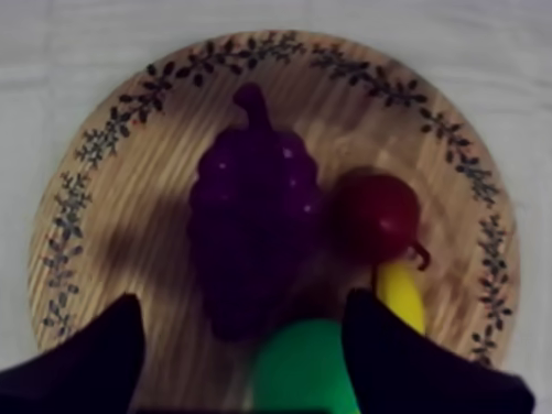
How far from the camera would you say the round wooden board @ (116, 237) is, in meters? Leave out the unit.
0.226

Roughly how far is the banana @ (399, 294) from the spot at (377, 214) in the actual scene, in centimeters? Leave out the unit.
4.9

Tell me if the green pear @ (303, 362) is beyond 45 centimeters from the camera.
nope

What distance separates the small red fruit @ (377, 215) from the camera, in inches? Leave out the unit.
8.3

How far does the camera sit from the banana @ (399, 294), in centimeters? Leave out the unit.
22.4

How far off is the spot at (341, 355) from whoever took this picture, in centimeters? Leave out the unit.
19.6

